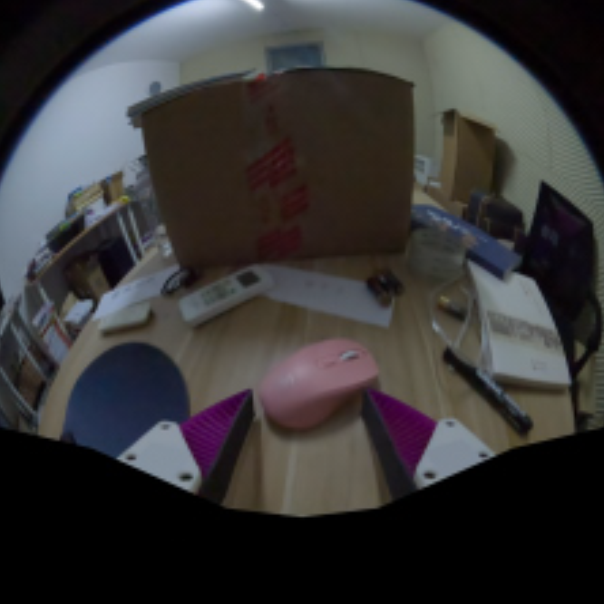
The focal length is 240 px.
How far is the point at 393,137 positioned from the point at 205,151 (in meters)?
0.267

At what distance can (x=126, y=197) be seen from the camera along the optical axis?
1646 mm

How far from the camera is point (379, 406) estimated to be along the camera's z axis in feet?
0.413

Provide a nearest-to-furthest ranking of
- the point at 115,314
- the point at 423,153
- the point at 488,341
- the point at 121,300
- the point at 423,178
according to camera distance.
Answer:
the point at 488,341 → the point at 115,314 → the point at 121,300 → the point at 423,178 → the point at 423,153

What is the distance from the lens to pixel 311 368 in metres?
0.187

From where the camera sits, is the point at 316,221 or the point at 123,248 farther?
the point at 123,248

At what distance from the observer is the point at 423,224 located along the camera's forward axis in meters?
0.413

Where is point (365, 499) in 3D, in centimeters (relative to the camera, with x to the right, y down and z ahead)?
(4.8, 15.0, 12.7)

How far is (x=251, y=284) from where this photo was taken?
321mm

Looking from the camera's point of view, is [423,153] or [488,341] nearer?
[488,341]

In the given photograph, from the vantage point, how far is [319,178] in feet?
0.990

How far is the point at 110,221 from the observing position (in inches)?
75.95

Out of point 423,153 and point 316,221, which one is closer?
point 316,221

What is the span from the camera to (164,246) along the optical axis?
472mm

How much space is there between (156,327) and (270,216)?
0.236 meters

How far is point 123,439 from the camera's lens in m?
0.158

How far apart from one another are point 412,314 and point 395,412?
0.613ft

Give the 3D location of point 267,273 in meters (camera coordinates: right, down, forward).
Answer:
(-0.049, -0.041, 0.337)

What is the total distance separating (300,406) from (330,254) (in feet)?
0.900

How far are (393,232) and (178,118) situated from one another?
1.273 feet

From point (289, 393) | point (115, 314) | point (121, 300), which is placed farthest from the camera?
point (121, 300)

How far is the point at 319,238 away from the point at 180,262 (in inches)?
9.85

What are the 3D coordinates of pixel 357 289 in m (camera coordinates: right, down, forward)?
(0.077, -0.017, 0.322)
